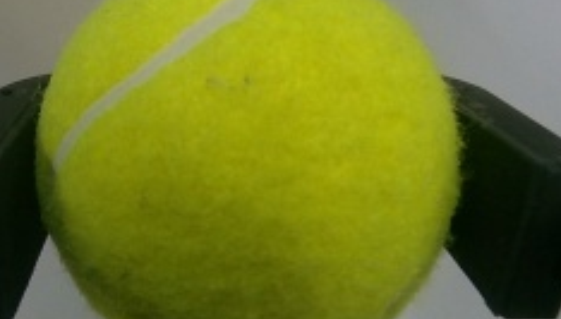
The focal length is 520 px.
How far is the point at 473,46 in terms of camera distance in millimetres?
263

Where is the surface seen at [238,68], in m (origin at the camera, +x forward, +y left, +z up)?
(0.066, 0.005, 0.012)

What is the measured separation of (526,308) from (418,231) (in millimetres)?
23

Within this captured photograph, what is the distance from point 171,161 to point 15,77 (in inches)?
6.39

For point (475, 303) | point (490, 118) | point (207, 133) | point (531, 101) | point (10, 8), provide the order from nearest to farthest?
point (207, 133), point (490, 118), point (10, 8), point (475, 303), point (531, 101)

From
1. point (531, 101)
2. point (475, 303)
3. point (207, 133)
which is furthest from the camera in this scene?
point (531, 101)

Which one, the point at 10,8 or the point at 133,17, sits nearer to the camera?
the point at 133,17

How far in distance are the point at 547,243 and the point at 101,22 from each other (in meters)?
0.071

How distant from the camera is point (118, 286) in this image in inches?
2.78

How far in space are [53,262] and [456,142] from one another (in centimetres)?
18.9

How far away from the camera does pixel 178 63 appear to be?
66 millimetres

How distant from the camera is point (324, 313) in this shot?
0.235ft

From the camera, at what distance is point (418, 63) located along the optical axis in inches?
3.07

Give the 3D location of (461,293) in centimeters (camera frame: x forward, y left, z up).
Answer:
(22.0, -6.9, -5.2)

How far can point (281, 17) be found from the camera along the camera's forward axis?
0.226 feet

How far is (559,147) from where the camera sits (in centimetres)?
8.2

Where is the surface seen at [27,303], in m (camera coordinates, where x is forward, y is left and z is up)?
(0.212, 0.107, -0.062)

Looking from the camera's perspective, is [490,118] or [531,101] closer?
[490,118]

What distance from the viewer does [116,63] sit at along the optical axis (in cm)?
6.8

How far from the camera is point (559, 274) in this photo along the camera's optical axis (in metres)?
0.083

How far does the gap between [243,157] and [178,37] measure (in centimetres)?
1.8

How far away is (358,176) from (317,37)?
0.019 m

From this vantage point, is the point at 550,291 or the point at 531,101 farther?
the point at 531,101
